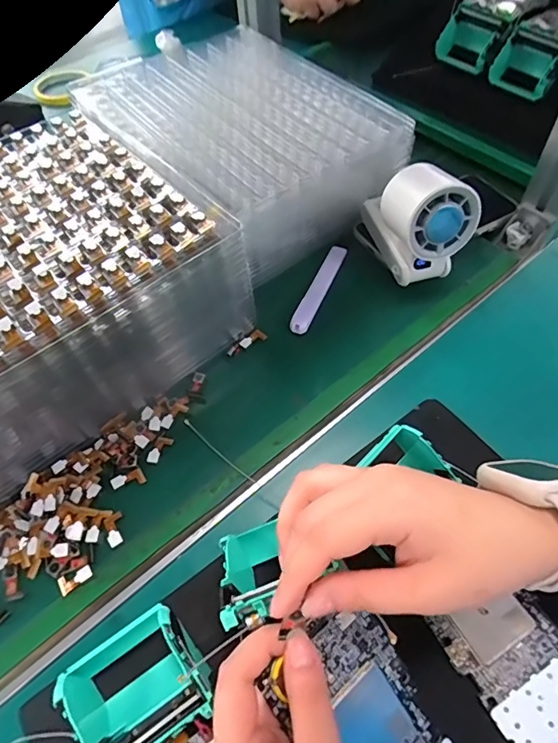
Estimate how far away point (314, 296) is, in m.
0.42
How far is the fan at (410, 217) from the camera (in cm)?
40.0
